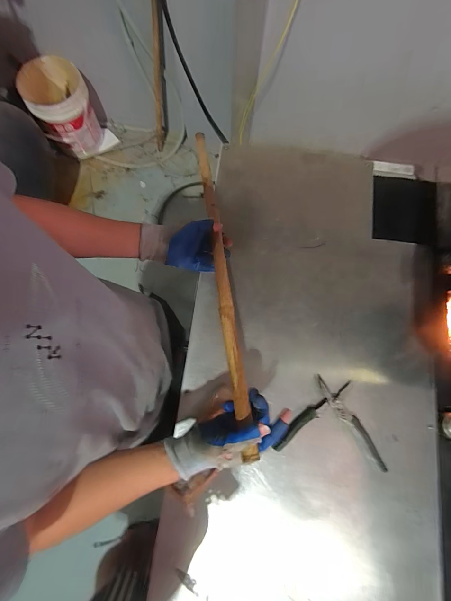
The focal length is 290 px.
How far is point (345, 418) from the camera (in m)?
0.56
